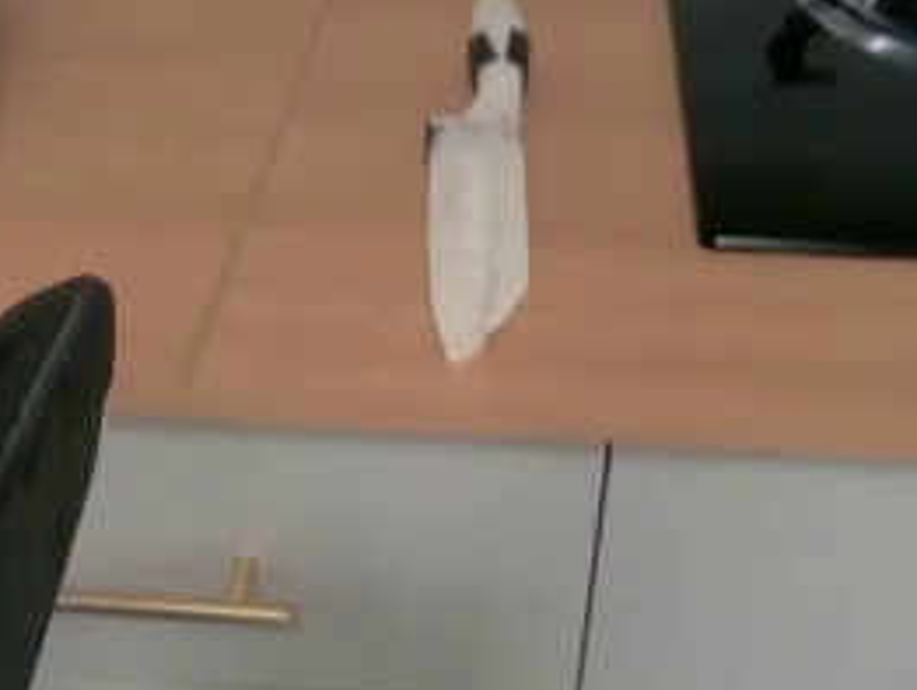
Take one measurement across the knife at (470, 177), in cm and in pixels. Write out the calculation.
True size ≈ 4.2 cm
Opposite edges: (428, 177), (526, 179)
Size in the image = √((526 − 428)² + (179 − 177)²) = 98 px
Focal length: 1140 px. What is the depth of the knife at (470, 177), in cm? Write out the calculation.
Distance = focal length × true size ÷ size in the image = 1140 × 4.2 ÷ 98 = 48.9 cm
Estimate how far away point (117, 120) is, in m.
0.540
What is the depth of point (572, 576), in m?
0.486
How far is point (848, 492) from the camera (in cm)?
42.1
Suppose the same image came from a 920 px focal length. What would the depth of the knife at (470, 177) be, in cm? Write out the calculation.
Distance = focal length × true size ÷ size in the image = 920 × 4.2 ÷ 98 = 39.4 cm
